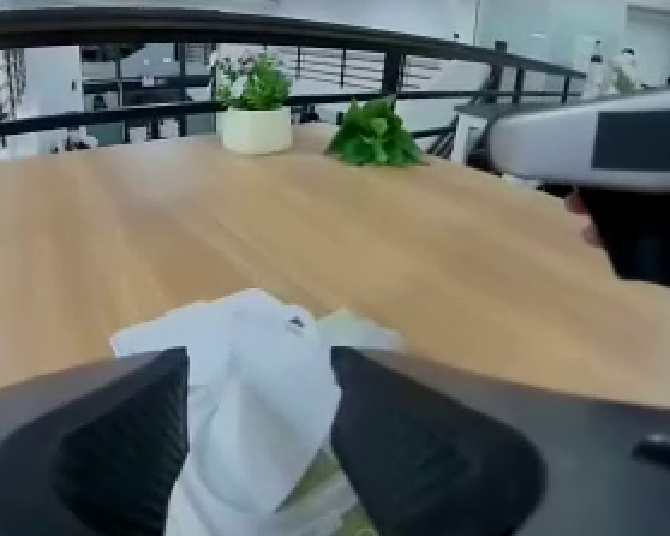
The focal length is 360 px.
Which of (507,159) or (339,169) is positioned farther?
(339,169)

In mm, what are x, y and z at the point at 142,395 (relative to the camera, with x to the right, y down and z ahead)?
(-48, 36, 87)

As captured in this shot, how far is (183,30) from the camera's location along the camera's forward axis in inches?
25.10

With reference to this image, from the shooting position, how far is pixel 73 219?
0.323 meters

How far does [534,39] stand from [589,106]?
6032mm

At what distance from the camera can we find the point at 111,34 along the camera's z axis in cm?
54.2

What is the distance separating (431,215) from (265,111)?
316 millimetres

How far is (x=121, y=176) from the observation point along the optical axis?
0.434 m

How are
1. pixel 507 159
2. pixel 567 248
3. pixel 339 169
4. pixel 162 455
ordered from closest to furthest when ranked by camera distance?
pixel 162 455 < pixel 507 159 < pixel 567 248 < pixel 339 169

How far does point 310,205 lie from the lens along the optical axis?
440 millimetres

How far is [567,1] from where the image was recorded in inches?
153.18

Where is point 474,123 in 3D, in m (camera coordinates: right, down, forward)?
(0.592, -0.561, 1.405)

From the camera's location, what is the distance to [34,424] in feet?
0.194

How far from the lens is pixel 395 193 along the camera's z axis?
504 millimetres

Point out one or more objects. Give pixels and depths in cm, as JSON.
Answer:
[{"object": "wet wipe", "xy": [229, 335], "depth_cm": 16.8}]

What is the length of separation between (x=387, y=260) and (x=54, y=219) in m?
0.353

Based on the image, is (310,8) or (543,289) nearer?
(543,289)

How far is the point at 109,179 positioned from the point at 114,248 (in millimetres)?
189
